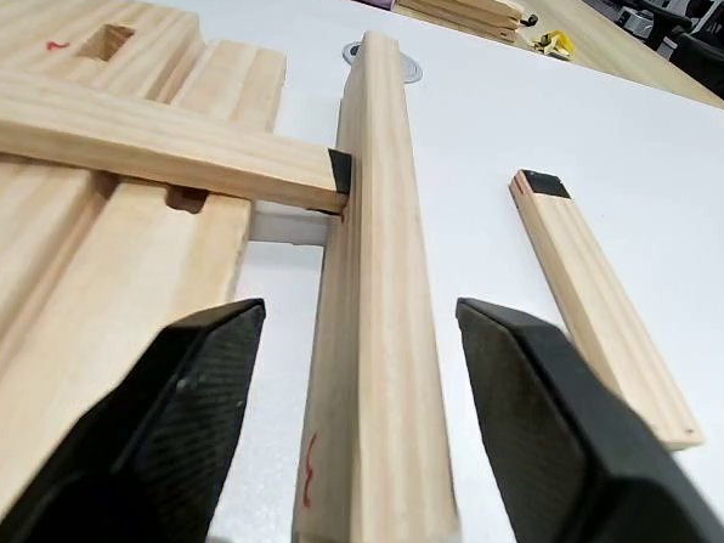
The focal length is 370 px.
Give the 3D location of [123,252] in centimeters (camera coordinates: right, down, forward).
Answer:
(-6.7, -0.5, 10.3)

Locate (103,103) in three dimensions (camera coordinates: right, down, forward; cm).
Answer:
(-8.4, -5.4, 12.1)

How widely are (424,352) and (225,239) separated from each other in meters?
0.071

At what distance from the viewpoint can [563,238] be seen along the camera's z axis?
172 millimetres

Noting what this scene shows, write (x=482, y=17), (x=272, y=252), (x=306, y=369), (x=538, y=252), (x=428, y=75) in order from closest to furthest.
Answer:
1. (x=306, y=369)
2. (x=272, y=252)
3. (x=538, y=252)
4. (x=428, y=75)
5. (x=482, y=17)

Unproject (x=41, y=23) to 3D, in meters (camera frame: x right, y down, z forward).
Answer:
(-0.131, -0.102, 0.151)

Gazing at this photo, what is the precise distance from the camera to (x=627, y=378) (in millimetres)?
128

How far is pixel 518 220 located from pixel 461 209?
31mm

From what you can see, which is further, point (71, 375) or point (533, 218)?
point (533, 218)

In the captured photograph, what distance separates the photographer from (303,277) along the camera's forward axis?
13.4 cm

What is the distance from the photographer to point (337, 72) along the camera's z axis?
0.799 ft

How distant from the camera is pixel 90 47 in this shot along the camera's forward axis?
0.155 meters

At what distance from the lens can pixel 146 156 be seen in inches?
4.55

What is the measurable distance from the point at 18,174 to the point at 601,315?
8.00 inches

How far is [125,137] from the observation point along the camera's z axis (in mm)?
114

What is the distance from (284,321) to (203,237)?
3.6 cm

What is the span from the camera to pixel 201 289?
102 mm

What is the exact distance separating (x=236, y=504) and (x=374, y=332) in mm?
52

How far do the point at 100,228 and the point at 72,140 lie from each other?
29mm

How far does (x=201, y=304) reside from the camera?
0.100m

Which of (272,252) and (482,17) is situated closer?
(272,252)

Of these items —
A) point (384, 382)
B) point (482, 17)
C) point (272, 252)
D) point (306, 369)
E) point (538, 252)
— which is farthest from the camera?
point (482, 17)

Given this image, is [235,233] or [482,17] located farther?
[482,17]
